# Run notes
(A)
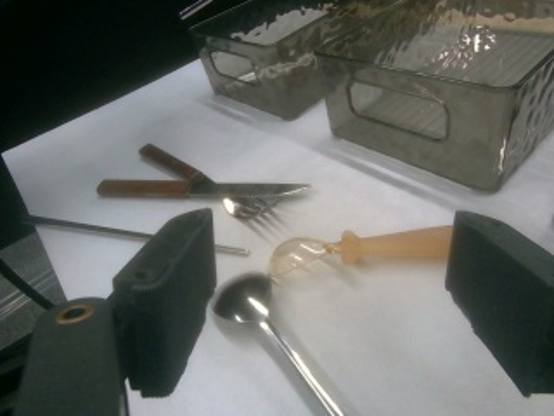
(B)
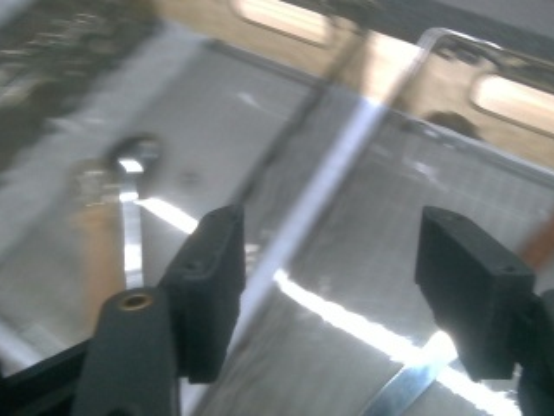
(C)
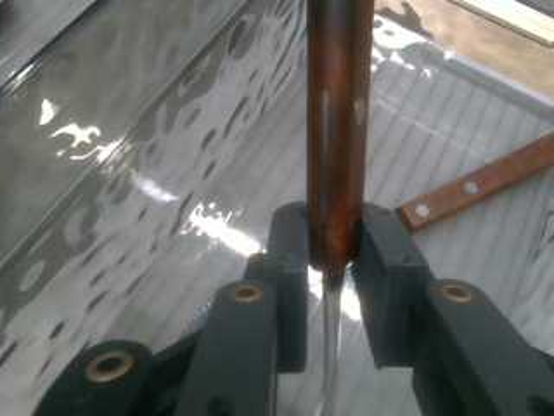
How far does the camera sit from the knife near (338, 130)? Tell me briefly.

The scene depth at the knife near (338, 130) is 86 mm.

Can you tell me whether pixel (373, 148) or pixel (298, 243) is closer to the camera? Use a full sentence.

Comparing pixel (373, 148) and pixel (298, 243), the smaller distance from the camera belongs to pixel (298, 243).

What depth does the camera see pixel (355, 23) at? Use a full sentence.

Relative to the camera, pixel (355, 23) sits at a depth of 79 mm.

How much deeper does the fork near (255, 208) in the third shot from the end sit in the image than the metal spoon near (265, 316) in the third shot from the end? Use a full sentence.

Seen from the camera, the fork near (255, 208) in the third shot from the end lies further off than the metal spoon near (265, 316) in the third shot from the end by about 77 mm.

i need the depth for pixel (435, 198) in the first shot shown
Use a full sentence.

Seen from the camera, pixel (435, 198) in the first shot shown lies at a depth of 252 mm.

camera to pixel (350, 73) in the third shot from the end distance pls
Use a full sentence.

The distance from the camera to pixel (350, 73) in the third shot from the end is 270 mm.

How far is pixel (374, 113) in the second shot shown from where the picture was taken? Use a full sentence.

The estimated depth of pixel (374, 113) in the second shot shown from the camera is 282 mm.

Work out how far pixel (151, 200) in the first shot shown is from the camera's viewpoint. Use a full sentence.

The distance from the camera to pixel (151, 200) in the first shot shown comes out to 335 mm.

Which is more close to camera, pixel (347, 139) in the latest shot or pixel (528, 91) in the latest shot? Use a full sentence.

Comparing pixel (347, 139) in the latest shot with pixel (528, 91) in the latest shot, the nearer to the camera is pixel (347, 139) in the latest shot.

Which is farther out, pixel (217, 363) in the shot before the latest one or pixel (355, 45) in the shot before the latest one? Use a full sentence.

In terms of distance to the camera, between pixel (217, 363) in the shot before the latest one and pixel (355, 45) in the shot before the latest one the larger belongs to pixel (355, 45) in the shot before the latest one.

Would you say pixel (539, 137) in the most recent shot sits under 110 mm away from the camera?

Nope

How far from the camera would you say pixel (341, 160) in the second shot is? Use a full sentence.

The scene depth at pixel (341, 160) in the second shot is 265 mm.

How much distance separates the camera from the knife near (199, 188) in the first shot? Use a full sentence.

The distance from the camera to the knife near (199, 188) in the first shot is 317 mm.

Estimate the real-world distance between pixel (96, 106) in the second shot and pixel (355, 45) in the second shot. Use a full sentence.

Taking depth into account, pixel (96, 106) in the second shot and pixel (355, 45) in the second shot are 206 mm apart.

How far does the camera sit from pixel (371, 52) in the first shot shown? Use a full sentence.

The range from the camera to pixel (371, 52) in the first shot shown is 331 mm.

